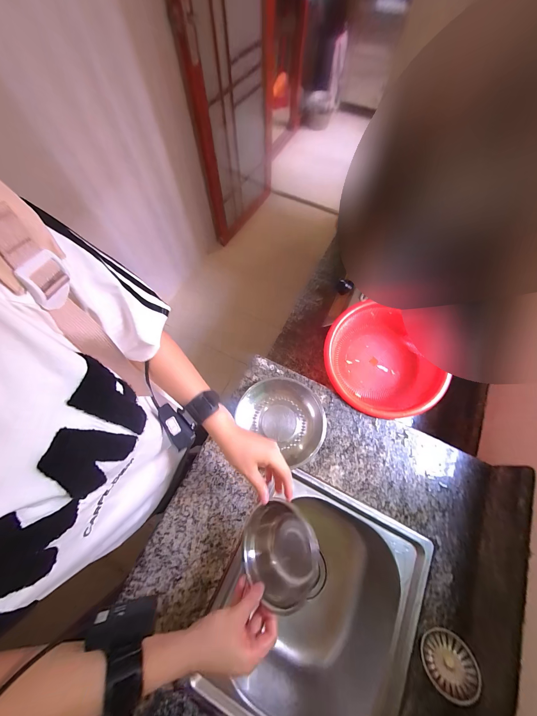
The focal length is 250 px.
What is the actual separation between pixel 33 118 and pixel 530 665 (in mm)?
1663

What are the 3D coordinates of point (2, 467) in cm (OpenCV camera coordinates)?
(-17.4, 7.2, 16.6)

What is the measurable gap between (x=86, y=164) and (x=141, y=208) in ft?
0.734

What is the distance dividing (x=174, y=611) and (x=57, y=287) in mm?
556

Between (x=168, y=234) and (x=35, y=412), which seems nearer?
(x=35, y=412)

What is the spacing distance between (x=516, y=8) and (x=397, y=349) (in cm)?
115.7

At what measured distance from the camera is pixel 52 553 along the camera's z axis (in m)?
0.220

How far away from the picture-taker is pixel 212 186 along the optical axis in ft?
4.997

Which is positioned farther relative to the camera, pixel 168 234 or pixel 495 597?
pixel 168 234

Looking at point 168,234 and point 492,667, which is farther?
point 168,234

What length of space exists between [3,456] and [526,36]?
5.401 ft

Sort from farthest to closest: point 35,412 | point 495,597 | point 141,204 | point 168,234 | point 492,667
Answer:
1. point 168,234
2. point 141,204
3. point 495,597
4. point 492,667
5. point 35,412

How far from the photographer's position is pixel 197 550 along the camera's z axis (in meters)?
0.476

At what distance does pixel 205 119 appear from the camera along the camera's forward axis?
47.18 inches

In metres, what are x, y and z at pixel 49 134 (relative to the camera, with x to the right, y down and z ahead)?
(-0.694, -0.708, 0.802)

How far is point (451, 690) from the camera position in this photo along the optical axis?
0.381 m

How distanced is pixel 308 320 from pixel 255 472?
1.853 ft

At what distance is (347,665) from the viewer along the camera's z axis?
0.506 m

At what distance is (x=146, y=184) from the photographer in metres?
1.070

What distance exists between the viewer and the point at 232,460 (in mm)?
373

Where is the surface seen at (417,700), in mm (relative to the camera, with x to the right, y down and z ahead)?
(238, 546, 402)

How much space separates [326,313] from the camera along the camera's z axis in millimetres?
821

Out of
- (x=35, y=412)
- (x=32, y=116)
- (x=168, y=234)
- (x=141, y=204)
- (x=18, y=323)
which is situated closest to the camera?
(x=18, y=323)
